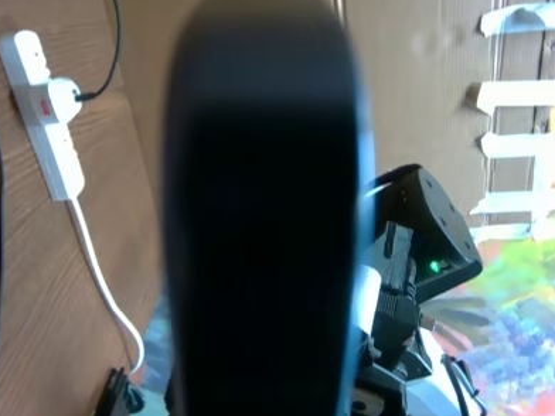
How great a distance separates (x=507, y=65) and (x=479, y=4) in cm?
13.5

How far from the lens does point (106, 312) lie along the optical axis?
0.700 m

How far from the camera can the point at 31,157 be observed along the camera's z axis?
540 millimetres

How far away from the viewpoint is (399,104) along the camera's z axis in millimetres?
946

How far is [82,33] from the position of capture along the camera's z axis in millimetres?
727

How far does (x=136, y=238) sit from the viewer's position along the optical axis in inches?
34.06

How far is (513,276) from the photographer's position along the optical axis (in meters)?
1.145

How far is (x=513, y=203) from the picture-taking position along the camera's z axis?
1.054 m

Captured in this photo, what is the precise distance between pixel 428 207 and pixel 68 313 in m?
0.512

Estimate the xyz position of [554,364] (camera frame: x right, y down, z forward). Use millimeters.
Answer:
(757, 428, 1276)

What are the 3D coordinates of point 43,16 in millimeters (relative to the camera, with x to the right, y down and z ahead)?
(-315, -258, 602)

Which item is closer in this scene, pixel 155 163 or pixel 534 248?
pixel 155 163

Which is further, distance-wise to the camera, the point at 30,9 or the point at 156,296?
the point at 156,296

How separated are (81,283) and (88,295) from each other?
28mm

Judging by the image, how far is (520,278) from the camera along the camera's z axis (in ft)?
3.767

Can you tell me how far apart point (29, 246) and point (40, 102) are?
0.540 ft

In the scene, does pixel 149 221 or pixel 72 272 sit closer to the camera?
pixel 72 272

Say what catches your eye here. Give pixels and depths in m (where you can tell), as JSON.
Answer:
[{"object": "green light", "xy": [433, 266], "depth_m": 0.241}, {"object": "white socket strip", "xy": [47, 112], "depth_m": 0.516}, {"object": "phone", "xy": [262, 218]}]
